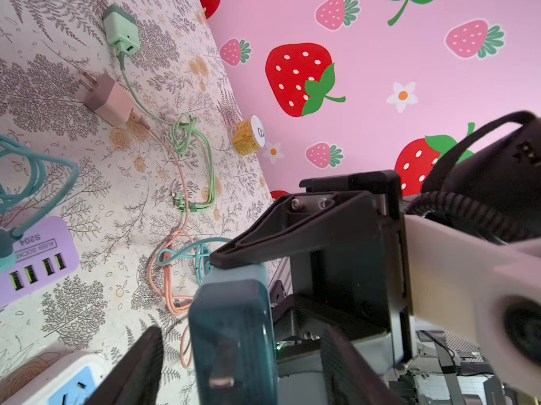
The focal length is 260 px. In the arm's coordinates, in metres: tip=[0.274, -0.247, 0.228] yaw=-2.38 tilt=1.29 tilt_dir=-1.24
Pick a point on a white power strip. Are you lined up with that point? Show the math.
White power strip: pixel (30, 396)
Going straight down, the gripper lands at: (241, 341)
Offset right in the image ~ 0.020 m (measured in the arm's xy plane; from this camera angle, the point appears left of the landing spot)
Offset up in the image ~ -0.019 m
Image right, in the arm's axes = (cos(yaw), sin(yaw)) = (cos(-2.38), sin(-2.38)) = (-0.724, -0.690)
Image up, in the arm's axes = (-sin(yaw), cos(yaw)) = (0.690, -0.724)
Move = offset right * image right + offset up * image up = 0.020 * (-0.724, -0.690) + (-0.019) * (0.690, -0.724) = (-0.028, 0.000) m
New position = tip + move = (0.274, -0.247) + (-0.028, 0.000) = (0.246, -0.247) m
Length of the move = sqrt((-0.028)**2 + 0.000**2) = 0.028 m
Lined up (within 0.02 m)? 0.028 >= 0.02, so no
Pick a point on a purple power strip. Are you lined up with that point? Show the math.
Purple power strip: pixel (46, 241)
Going straight down, the gripper lands at: (241, 341)
Offset right in the image ~ -0.010 m
Offset up in the image ~ 0.080 m
Image right, in the arm's axes = (cos(yaw), sin(yaw)) = (cos(-2.38), sin(-2.38)) = (-0.724, -0.690)
Image up, in the arm's axes = (-sin(yaw), cos(yaw)) = (0.690, -0.724)
Move = offset right * image right + offset up * image up = -0.010 * (-0.724, -0.690) + 0.080 * (0.690, -0.724) = (0.062, -0.051) m
New position = tip + move = (0.274, -0.247) + (0.062, -0.051) = (0.336, -0.298) m
Length of the move = sqrt(0.062**2 + (-0.051)**2) = 0.080 m
Lined up (within 0.02 m)? 0.080 >= 0.02, so no
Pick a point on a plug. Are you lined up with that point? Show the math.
Plug: pixel (109, 100)
Going straight down, the gripper lands at: (241, 341)
Offset right in the image ~ -0.005 m
Offset up in the image ~ 0.247 m
Image right, in the arm's axes = (cos(yaw), sin(yaw)) = (cos(-2.38), sin(-2.38)) = (-0.724, -0.690)
Image up, in the arm's axes = (-sin(yaw), cos(yaw)) = (0.690, -0.724)
Move = offset right * image right + offset up * image up = -0.005 * (-0.724, -0.690) + 0.247 * (0.690, -0.724) = (0.174, -0.175) m
New position = tip + move = (0.274, -0.247) + (0.174, -0.175) = (0.448, -0.422) m
Length of the move = sqrt(0.174**2 + (-0.175)**2) = 0.247 m
Lined up (within 0.02 m)? 0.247 >= 0.02, so no
